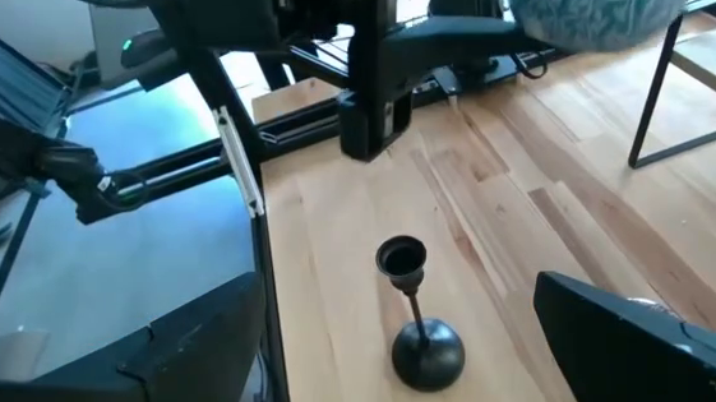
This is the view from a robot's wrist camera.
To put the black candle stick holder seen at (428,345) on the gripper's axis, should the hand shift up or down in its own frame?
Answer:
Down.
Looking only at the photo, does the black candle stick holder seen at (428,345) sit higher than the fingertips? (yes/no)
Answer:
No.
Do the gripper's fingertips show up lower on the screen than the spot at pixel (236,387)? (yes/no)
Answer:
No.
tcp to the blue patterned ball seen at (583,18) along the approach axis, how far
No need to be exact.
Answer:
Roughly 6cm.
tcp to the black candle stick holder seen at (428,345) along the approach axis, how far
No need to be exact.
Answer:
Roughly 21cm.
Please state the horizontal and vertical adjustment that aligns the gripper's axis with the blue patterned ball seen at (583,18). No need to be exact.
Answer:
Right by 6cm / up by 7cm.
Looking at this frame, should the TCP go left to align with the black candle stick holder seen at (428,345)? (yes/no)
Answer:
No.
